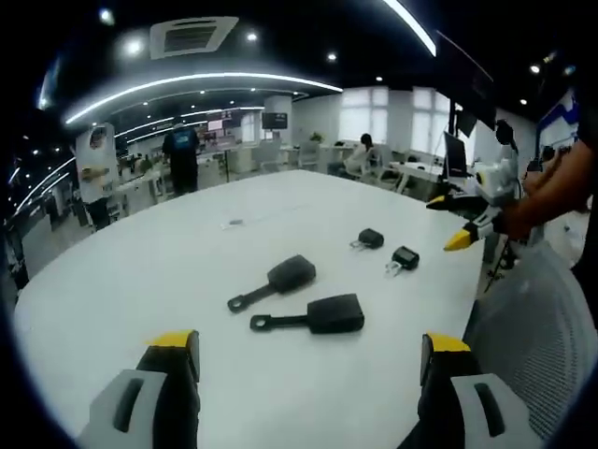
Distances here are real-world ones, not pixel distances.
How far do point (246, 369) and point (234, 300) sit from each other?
117 millimetres

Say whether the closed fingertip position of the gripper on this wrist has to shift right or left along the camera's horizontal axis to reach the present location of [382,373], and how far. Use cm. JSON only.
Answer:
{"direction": "right", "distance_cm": 8.7}

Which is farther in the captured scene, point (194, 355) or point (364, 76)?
point (364, 76)

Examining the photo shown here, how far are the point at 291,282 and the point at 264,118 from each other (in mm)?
4507

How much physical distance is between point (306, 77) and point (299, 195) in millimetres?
5739

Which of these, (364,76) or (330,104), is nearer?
(364,76)

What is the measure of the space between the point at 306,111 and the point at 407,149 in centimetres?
382.1

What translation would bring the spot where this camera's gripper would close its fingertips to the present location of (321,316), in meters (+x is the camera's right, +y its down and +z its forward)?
(0.015, 0.040, 0.132)

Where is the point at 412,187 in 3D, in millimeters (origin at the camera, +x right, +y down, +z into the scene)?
(1591, -819, 2653)

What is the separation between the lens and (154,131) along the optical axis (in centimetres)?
393.2

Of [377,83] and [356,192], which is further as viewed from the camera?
[377,83]

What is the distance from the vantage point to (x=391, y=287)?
328mm

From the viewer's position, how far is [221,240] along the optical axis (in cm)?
47.0

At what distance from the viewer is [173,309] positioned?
266 millimetres

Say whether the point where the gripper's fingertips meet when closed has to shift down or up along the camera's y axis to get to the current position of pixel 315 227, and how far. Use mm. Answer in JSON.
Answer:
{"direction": "up", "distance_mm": 95}

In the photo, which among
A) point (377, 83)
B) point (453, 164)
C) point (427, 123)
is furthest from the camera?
point (377, 83)

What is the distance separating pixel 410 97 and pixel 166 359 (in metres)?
6.036

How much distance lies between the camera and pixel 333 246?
0.451 metres

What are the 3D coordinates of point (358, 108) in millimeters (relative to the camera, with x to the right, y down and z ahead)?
(1490, -3952, 4799)

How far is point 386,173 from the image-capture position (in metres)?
3.184

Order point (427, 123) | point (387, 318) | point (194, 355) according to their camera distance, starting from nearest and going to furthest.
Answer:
point (194, 355), point (387, 318), point (427, 123)

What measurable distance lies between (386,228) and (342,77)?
20.068ft

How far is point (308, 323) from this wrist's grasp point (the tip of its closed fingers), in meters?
0.142

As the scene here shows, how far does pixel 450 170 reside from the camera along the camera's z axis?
71.4 cm

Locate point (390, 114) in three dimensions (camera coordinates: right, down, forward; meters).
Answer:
(2.245, -3.469, 4.298)

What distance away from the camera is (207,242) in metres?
0.462

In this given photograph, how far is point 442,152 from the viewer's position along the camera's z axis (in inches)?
143.85
